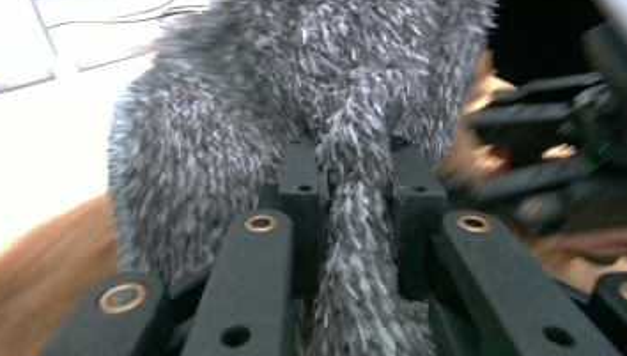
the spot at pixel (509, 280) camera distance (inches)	2.4
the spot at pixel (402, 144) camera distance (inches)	3.9
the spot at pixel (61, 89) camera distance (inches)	15.6
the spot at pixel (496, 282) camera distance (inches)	2.4
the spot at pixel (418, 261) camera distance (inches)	3.4
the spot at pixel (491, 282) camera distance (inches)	2.4
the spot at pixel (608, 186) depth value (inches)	5.9
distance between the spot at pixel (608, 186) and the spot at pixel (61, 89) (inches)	18.1
